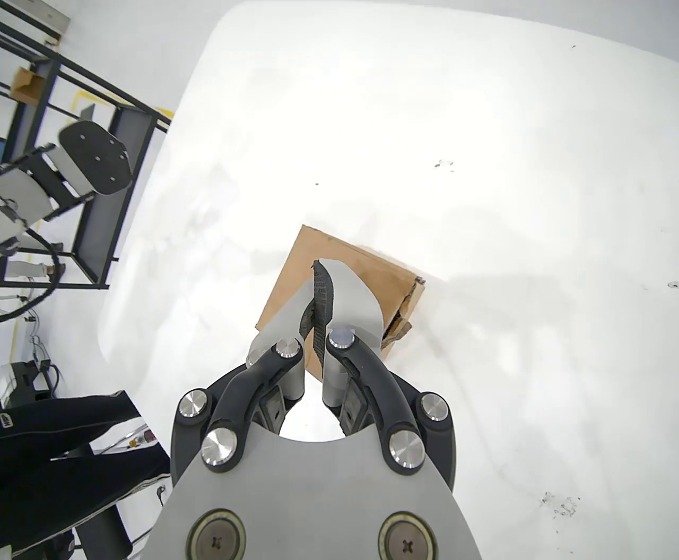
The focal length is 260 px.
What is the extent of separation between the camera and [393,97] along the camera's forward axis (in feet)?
0.721

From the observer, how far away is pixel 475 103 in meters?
0.188

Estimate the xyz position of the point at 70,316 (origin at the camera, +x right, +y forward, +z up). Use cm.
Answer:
(-176.6, 184.9, -24.7)

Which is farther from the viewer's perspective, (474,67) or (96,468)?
(96,468)

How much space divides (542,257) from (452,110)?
13.7 centimetres

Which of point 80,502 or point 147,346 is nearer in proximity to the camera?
point 147,346

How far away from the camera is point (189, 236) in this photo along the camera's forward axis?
348 mm

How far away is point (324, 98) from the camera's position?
254mm

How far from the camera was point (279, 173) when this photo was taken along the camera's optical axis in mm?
279

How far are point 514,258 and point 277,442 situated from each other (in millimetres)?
200

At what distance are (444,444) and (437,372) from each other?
0.152 m

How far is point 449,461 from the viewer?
6.2 centimetres

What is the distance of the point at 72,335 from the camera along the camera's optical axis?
1830mm

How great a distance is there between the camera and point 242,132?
0.307 meters

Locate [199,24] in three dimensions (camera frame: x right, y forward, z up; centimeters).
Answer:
(-67.4, 140.9, 154.2)

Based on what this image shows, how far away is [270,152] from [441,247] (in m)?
0.212

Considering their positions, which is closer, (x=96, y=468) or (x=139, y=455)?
(x=96, y=468)
